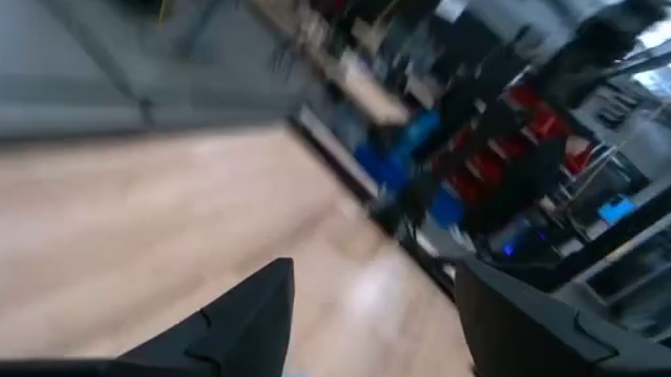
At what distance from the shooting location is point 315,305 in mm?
660

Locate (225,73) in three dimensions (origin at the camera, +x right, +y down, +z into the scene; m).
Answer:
(-0.807, -0.838, 3.138)

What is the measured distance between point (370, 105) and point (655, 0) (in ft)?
5.515

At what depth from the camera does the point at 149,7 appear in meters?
2.963

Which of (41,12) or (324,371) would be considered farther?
(41,12)

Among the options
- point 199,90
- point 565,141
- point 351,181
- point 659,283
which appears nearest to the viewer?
point 351,181

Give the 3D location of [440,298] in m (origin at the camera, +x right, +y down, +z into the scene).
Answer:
(0.254, 0.266, 1.008)

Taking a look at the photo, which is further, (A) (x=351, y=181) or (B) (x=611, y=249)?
(A) (x=351, y=181)

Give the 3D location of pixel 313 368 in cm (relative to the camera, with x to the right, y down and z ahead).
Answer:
(-2.9, 24.6, 56.4)

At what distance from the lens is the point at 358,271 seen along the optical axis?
2.709 feet

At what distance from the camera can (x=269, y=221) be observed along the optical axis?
73.8 cm

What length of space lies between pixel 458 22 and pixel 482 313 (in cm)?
400.7

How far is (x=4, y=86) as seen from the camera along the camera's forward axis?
176.9 cm

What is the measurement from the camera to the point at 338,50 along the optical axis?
2.339 metres

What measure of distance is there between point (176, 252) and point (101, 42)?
2430mm

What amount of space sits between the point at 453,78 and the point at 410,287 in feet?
10.476

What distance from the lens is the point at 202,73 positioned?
115.54 inches

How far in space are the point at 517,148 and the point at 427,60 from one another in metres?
1.090

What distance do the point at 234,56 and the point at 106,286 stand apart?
10.287ft

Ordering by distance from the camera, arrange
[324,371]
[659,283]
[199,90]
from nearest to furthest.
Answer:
[324,371] → [199,90] → [659,283]

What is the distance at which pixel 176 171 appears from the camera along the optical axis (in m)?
0.660

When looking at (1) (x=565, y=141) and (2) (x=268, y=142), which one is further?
(1) (x=565, y=141)

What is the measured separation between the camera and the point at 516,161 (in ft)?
11.674
